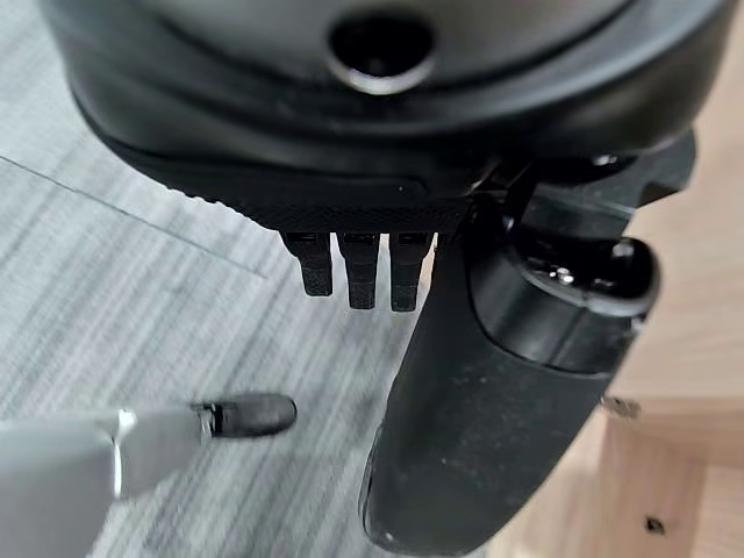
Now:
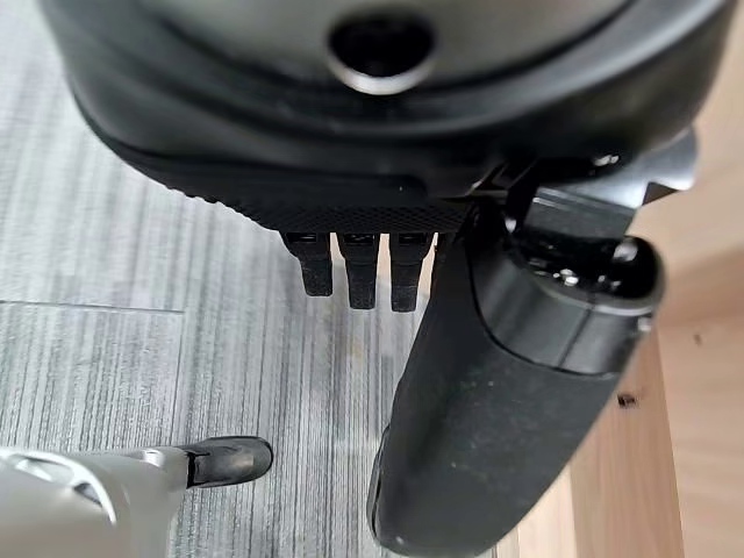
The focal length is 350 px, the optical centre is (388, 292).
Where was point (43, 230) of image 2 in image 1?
hidden
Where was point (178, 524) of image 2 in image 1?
[191, 467]
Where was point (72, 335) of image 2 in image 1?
[173, 262]
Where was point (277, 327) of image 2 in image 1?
[341, 321]
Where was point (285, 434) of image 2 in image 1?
[313, 422]
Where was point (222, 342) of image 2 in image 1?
[291, 317]
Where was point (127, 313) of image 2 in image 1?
[224, 261]
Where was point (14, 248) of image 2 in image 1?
hidden
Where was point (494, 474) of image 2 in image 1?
on the gripper
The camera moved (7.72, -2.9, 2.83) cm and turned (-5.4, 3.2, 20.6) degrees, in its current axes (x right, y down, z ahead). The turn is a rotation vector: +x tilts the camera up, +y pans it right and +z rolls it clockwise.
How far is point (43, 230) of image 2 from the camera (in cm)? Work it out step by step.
Match in image 1: hidden, so can't triangulate
Depth ≈ 48.9 cm
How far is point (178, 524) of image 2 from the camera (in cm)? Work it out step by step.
Match in image 1: (191, 467)
Lens distortion: small
With the camera's turn undone = (191, 467) rotated by (5.4, -3.2, -20.6) degrees = (243, 491)
Disparity in x = 243 - 178 = 65 px
Pixels from centre = 243 - 388 = -145 px
Depth = (focal length · move right - pixels from centre · move ahead) / disparity = (350 · 7.72 - (-145) · 2.83) / 65 = (2702 - (-410.35)) / 65 = 3112.35 / 65 = 47.9 cm
